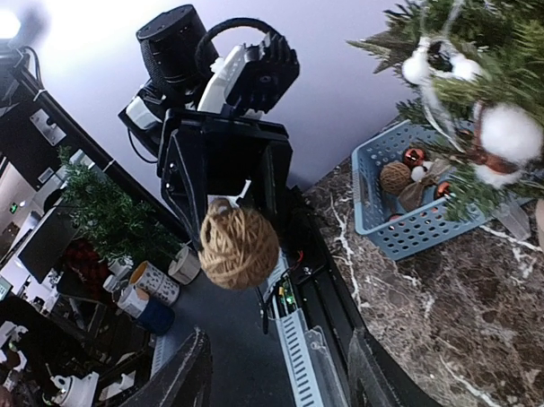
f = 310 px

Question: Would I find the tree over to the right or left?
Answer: right

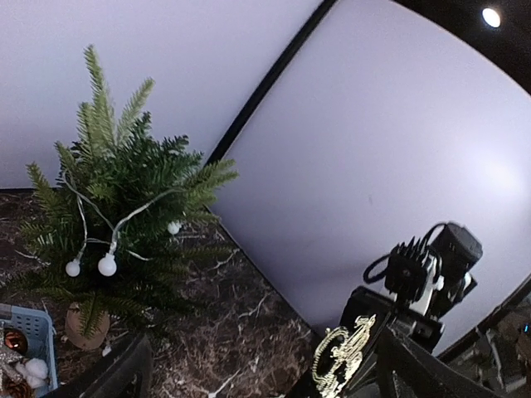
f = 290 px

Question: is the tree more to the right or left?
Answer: left

